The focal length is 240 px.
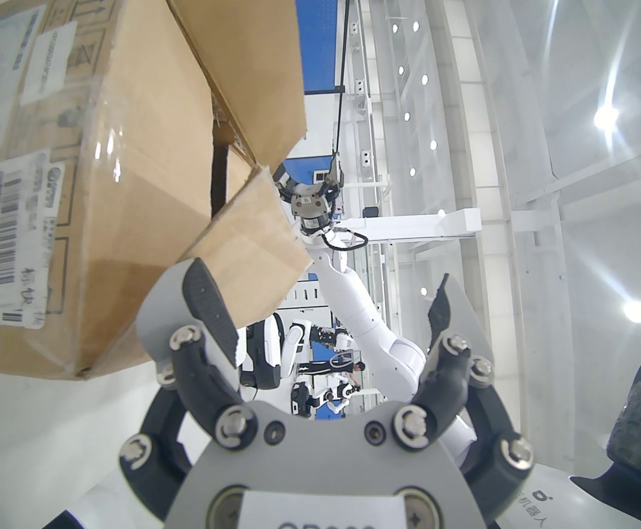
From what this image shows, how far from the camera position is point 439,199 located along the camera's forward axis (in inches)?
210.12

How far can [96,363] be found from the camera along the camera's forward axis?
98 mm

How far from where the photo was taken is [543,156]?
3.745m

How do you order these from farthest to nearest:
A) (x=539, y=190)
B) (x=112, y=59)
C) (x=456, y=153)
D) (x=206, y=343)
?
1. (x=456, y=153)
2. (x=539, y=190)
3. (x=112, y=59)
4. (x=206, y=343)

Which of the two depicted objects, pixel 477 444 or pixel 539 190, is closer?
pixel 477 444

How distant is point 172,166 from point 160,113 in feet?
0.107

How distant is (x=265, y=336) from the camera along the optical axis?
2019 mm

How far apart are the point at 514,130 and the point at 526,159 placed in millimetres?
622

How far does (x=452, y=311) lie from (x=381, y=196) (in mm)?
6424

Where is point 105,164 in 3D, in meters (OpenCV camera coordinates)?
(-0.105, -0.047, 0.107)

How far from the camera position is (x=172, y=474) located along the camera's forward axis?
6.1 centimetres

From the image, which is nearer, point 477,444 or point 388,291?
point 477,444

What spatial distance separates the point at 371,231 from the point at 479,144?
2715mm

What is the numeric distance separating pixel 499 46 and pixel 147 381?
6.744 m

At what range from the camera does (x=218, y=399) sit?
0.223 feet

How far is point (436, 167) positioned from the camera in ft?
17.499

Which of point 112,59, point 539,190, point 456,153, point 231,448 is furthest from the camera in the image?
point 456,153

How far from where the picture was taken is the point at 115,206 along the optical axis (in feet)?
0.368

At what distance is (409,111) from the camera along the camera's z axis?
5.893m

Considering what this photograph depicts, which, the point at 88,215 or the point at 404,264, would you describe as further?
the point at 404,264

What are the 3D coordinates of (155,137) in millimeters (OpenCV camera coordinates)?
(-108, -80, 144)

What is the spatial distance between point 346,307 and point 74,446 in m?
0.456

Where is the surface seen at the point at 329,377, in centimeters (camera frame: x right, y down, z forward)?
(4.1, 243.0, 508.3)
